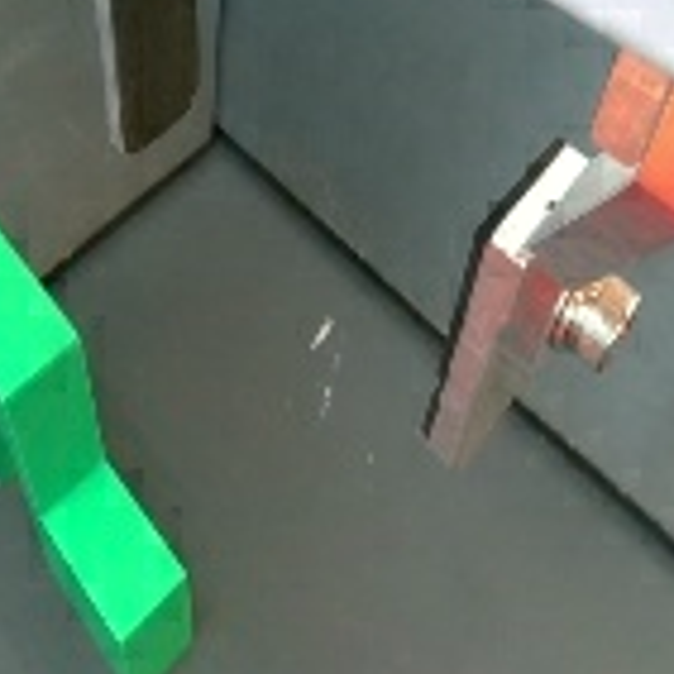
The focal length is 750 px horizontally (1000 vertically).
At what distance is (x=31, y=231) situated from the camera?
36.7 centimetres

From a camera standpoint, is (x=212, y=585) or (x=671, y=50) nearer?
(x=671, y=50)

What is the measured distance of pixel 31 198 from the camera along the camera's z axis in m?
0.367

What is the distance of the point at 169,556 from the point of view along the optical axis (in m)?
0.263

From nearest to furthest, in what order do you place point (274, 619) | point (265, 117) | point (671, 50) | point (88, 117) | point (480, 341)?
point (671, 50) < point (480, 341) < point (274, 619) < point (88, 117) < point (265, 117)

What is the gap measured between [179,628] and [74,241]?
17.8 cm

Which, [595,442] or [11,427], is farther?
[595,442]

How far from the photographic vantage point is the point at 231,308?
0.384 metres

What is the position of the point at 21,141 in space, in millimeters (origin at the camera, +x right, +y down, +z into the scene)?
(-158, -74, 364)

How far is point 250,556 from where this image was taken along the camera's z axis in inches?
12.42

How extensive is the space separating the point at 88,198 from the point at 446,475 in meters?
0.211

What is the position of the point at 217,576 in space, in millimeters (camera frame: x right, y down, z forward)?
(-50, 76, 309)

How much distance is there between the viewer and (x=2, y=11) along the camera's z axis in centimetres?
35.9

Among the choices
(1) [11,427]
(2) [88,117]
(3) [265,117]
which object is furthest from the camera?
(3) [265,117]

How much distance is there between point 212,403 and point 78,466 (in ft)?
0.306

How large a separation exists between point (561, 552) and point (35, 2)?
1.047 feet

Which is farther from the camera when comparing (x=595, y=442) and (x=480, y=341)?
(x=595, y=442)

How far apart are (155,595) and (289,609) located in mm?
69

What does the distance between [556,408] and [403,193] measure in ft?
0.354

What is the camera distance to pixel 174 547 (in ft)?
1.030

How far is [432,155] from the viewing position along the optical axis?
1.240 ft

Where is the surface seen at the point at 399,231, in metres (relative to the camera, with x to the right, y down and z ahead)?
(0.030, -0.039, 0.389)

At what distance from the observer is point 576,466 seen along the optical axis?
0.357m
